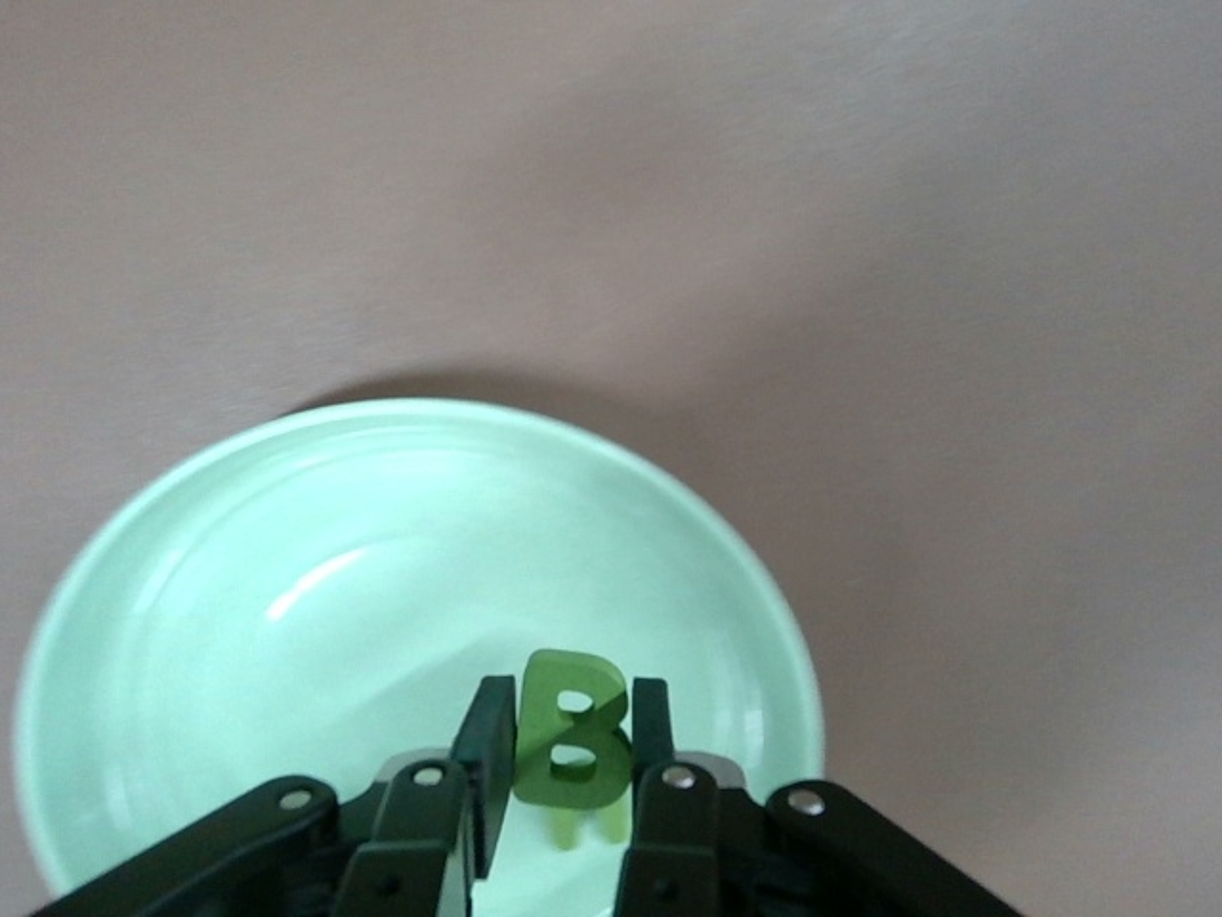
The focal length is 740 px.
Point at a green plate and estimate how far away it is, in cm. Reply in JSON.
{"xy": [298, 606], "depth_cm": 19.9}
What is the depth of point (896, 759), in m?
0.228
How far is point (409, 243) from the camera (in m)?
0.184
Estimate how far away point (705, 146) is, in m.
0.184
